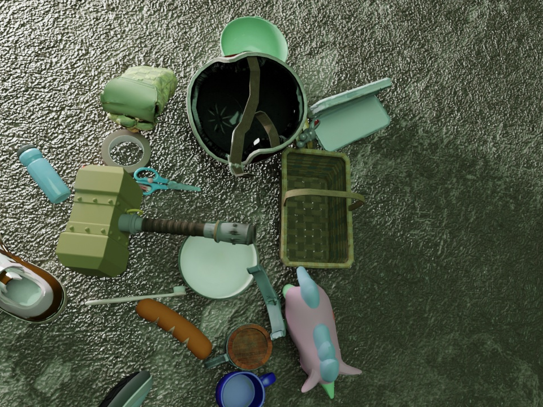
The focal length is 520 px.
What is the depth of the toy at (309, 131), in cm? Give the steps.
Edge pixels: (317, 118), (301, 148)
Actual size ≈ 6.9 cm
Apparent size = √((317 − 301)² + (148 − 118)²) = 34 px
Distance = focal length × actual size ÷ apparent size = 520 × 6.9 ÷ 34 = 105.5 cm
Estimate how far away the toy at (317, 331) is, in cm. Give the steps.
Edge pixels: (284, 286), (333, 398)
Actual size ≈ 23.1 cm
Apparent size = √((333 − 284)² + (398 − 286)²) = 122 px
Distance = focal length × actual size ÷ apparent size = 520 × 23.1 ÷ 122 = 98.5 cm
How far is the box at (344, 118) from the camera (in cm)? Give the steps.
Edge pixels: (297, 140), (386, 111)
Actual size ≈ 21.6 cm
Apparent size = √((386 − 297)² + (140 − 111)²) = 94 px
Distance = focal length × actual size ÷ apparent size = 520 × 21.6 ÷ 94 = 119.5 cm
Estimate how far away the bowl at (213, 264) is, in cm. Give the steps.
Edge pixels: (178, 262), (257, 262)
Actual size ≈ 15.5 cm
Apparent size = 257 − 178 = 79 px
Distance = focal length × actual size ÷ apparent size = 520 × 15.5 ÷ 79 = 102.0 cm
